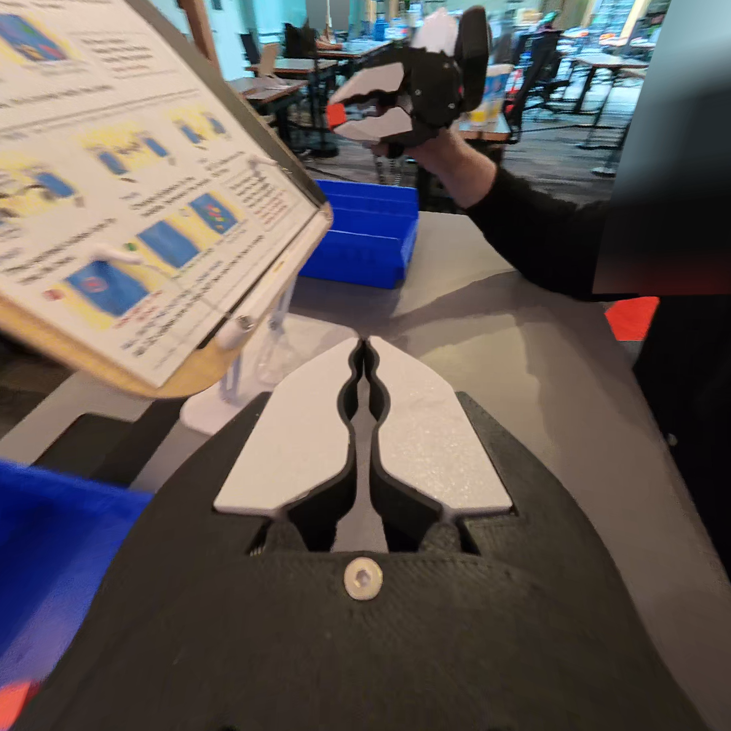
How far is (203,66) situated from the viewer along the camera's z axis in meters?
0.31

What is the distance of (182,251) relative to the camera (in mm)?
231

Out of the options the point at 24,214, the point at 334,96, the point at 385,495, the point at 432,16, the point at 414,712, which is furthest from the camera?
the point at 432,16

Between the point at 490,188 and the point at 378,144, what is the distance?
0.632ft

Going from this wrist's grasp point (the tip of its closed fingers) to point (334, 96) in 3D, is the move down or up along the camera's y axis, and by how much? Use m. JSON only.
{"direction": "up", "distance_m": 0.302}

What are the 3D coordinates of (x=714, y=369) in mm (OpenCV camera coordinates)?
(355, 4, 312)

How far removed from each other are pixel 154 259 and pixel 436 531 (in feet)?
0.81

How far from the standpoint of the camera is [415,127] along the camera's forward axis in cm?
37.0

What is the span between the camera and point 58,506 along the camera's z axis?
0.29 meters

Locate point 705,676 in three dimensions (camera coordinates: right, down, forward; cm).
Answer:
(25.6, 23.4, 23.1)

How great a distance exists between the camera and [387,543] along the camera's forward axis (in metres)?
0.29

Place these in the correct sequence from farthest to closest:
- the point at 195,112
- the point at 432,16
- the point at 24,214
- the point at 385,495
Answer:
the point at 432,16
the point at 195,112
the point at 24,214
the point at 385,495

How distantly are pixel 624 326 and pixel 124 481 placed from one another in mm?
1883

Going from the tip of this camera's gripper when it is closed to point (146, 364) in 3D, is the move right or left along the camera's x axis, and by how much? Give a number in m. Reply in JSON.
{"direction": "left", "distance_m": 0.135}

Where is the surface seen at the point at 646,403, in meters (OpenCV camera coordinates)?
(0.362, 0.048, 0.396)

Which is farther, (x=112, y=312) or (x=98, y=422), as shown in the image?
(x=98, y=422)

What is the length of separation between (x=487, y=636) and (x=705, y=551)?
408 mm

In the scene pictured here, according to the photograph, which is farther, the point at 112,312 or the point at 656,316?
the point at 656,316

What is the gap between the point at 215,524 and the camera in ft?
0.20

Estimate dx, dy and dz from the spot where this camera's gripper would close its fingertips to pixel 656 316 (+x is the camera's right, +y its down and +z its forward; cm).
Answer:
(37.6, -5.3, 25.3)

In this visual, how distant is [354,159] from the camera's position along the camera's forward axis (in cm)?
366.7

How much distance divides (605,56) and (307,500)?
23.154 ft

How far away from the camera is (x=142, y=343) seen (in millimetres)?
191

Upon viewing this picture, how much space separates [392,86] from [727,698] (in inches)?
24.74

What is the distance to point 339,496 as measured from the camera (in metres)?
0.07

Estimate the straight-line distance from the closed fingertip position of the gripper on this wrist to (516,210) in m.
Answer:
0.48

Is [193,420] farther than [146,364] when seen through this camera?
Yes
